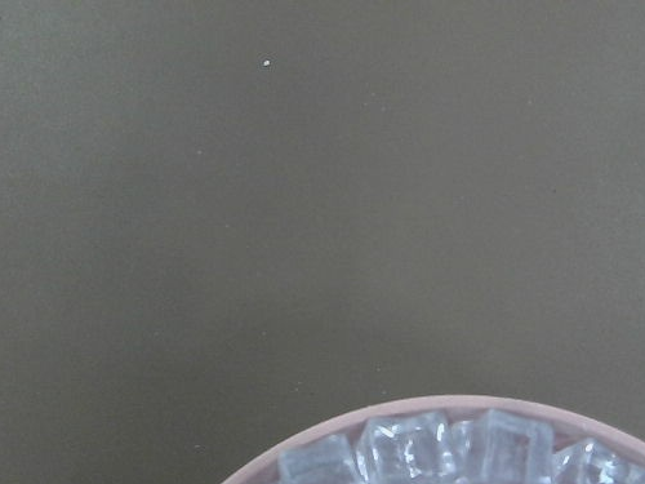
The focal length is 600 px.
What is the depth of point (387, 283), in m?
0.28
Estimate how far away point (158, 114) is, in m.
0.30
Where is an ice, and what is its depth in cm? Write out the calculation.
Position in the image: (403, 452)
Edges: (357, 465), (452, 455)
Size in the image = √((452 - 357)² + (465 - 455)²) = 96 px
True size ≈ 2.7 cm
Distance from the camera = focal length × true size / size in the image = 600 × 2.7 / 96 = 16.9 cm
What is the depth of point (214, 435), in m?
0.26
